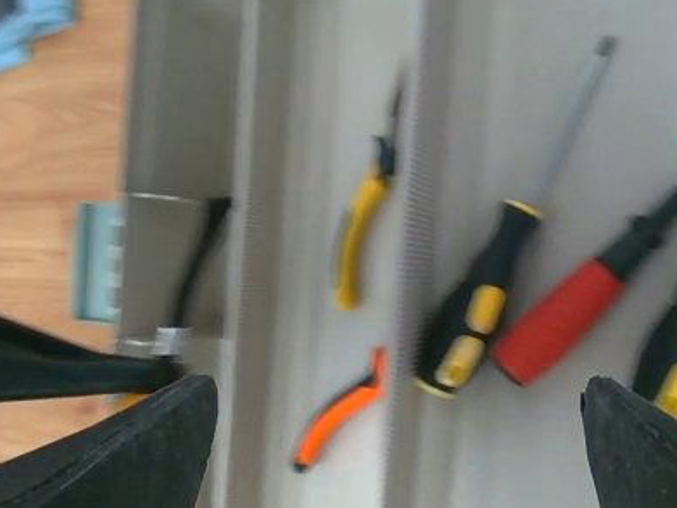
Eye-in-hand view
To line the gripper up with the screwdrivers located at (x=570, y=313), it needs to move 6.1 centimeters to the right.
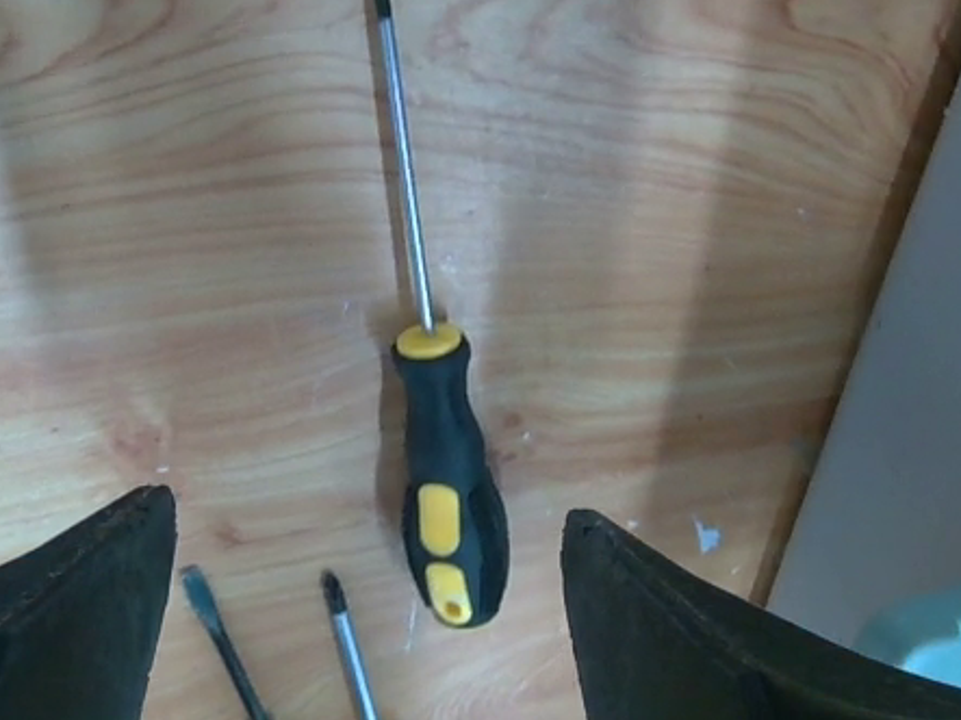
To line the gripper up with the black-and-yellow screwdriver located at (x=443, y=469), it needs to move 1.7 centimeters to the right.
